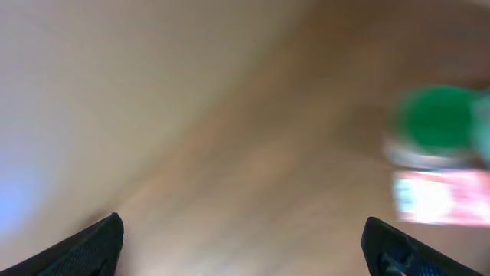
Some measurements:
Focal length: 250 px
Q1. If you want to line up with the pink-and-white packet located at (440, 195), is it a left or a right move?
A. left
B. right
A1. B.

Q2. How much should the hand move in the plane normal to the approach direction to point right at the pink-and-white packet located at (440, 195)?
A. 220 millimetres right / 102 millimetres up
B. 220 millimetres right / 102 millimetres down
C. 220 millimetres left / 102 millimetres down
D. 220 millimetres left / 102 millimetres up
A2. B.

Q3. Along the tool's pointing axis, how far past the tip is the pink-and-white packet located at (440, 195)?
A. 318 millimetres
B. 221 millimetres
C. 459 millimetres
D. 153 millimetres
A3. D.

